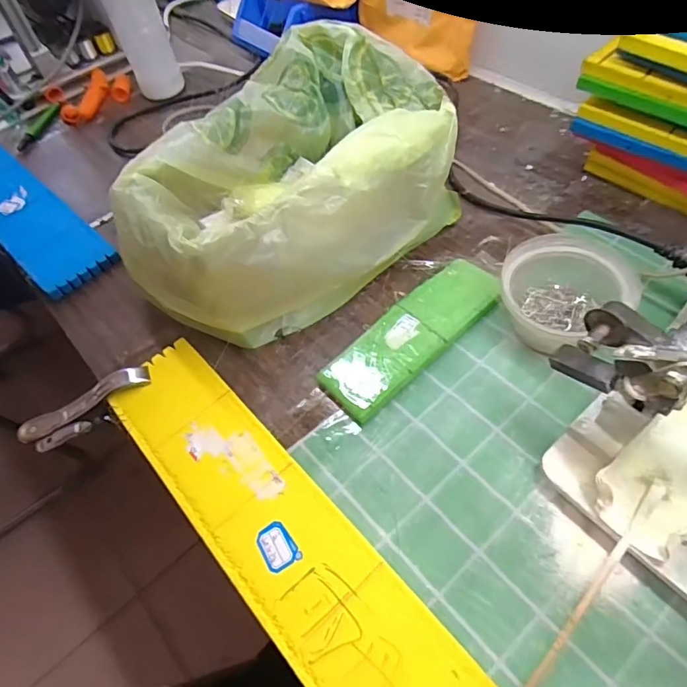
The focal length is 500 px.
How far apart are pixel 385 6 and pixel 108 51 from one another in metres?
0.433

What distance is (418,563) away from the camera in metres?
0.328

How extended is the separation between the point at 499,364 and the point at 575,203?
213mm

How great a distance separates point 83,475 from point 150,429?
33.72 inches

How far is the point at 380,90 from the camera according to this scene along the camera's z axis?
1.551 ft

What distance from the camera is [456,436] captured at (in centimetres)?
37.5

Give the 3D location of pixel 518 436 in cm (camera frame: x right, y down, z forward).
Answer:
(13.1, 7.0, 37.1)

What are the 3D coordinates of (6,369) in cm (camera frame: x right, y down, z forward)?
(-90.3, 7.0, 132.8)

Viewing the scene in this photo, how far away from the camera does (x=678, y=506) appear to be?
0.307 meters

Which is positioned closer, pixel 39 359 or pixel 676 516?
pixel 676 516

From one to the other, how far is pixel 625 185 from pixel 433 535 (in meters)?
0.408

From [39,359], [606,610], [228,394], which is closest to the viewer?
[606,610]

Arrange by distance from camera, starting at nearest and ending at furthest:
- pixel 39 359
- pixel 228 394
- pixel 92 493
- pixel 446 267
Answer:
pixel 228 394 < pixel 446 267 < pixel 92 493 < pixel 39 359

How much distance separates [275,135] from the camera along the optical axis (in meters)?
0.476

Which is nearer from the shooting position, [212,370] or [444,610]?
[444,610]

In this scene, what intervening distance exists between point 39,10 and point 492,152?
692 mm

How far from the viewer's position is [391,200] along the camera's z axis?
0.429m

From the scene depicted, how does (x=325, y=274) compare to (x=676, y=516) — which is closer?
(x=676, y=516)

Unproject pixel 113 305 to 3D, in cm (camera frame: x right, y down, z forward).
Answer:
(-22.6, -3.7, 48.7)

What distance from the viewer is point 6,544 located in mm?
1062

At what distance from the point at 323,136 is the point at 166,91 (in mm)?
366

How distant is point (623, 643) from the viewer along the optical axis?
291 millimetres

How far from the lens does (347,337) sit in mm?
440
